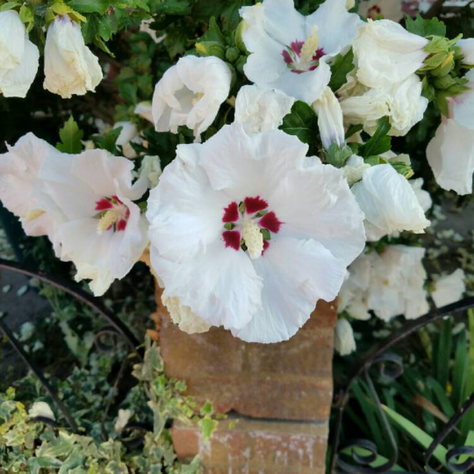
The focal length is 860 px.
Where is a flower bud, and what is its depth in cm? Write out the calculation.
Pixel: (69, 60)
Edge pixels: (58, 16), (78, 95)
Apparent span = sqrt((78 - 58)^2 + (95 - 16)^2) = 81 px
Real span ≈ 4.0 cm
Distance from the camera = focal length * real span / apparent span = 860 * 4.0 / 81 = 42.5 cm
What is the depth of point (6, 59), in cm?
40.2
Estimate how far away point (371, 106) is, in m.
0.43
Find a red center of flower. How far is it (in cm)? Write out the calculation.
Pixel: (246, 216)
Edge pixels: (222, 232), (275, 214)
Apparent span = sqrt((275 - 222)^2 + (232 - 214)^2) = 56 px
Real span ≈ 2.9 cm
Distance from the camera = focal length * real span / apparent span = 860 * 2.9 / 56 = 44.5 cm
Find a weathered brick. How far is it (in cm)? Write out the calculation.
Pixel: (256, 368)
Edge pixels: (164, 358), (330, 376)
Apparent span = sqrt((330 - 164)^2 + (376 - 358)^2) = 167 px
Real span ≈ 11.7 cm
Distance from the camera = focal length * real span / apparent span = 860 * 11.7 / 167 = 60.3 cm
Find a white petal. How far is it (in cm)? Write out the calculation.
Pixel: (184, 208)
Edge pixels: (179, 260), (191, 144)
Apparent span = sqrt((191 - 179)^2 + (260 - 144)^2) = 117 px
Real span ≈ 5.6 cm
Distance from the camera = focal length * real span / apparent span = 860 * 5.6 / 117 = 41.2 cm
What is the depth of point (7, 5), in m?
0.41
